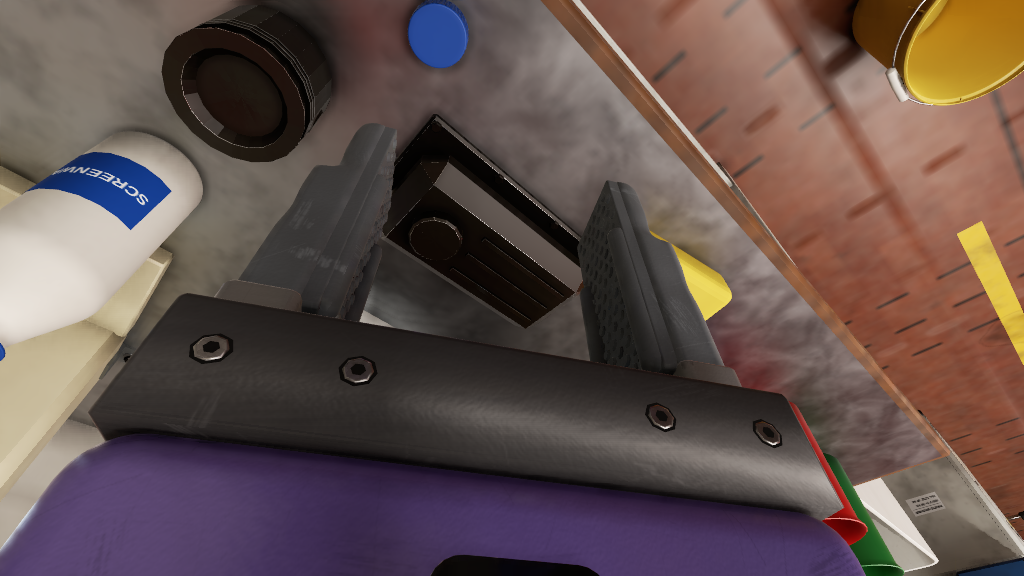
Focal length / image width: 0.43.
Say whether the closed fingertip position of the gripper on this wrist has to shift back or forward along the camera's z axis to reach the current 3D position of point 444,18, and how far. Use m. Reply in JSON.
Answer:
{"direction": "forward", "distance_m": 0.139}

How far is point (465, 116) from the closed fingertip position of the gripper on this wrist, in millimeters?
221

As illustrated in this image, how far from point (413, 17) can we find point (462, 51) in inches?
1.38

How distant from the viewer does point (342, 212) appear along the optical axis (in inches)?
3.95

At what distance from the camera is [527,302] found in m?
0.41

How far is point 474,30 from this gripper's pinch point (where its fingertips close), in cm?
21.2

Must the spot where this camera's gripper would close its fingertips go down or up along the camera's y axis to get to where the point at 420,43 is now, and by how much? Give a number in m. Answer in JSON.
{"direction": "up", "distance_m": 0.127}

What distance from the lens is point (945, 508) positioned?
186.1cm

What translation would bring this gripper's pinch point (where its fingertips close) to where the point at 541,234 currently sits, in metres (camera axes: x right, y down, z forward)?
(0.029, -0.013, 0.230)

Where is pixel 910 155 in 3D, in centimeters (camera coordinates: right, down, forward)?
(114.7, -38.1, 133.6)

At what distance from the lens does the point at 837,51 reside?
1.15 meters

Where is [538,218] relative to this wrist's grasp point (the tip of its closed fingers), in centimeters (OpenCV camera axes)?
(2.8, -2.9, 24.7)

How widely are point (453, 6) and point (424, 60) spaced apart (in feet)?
0.12

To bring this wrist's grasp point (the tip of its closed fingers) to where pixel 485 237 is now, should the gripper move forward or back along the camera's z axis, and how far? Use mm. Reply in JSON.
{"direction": "forward", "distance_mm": 209}

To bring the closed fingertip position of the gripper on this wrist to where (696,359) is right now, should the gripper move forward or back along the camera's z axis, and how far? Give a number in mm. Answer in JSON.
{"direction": "back", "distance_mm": 57}

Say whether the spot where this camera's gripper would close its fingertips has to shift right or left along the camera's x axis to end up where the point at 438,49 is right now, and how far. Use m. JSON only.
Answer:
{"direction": "left", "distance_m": 0.042}

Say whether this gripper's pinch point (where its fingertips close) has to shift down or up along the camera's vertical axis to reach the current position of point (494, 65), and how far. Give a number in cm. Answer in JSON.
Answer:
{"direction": "up", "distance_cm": 12.4}

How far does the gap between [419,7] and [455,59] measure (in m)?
0.04

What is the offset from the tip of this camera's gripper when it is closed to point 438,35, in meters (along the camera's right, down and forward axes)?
(-0.041, -0.130, 0.145)

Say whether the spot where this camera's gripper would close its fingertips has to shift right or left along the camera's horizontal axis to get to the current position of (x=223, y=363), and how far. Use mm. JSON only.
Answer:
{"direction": "left", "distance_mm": 30}
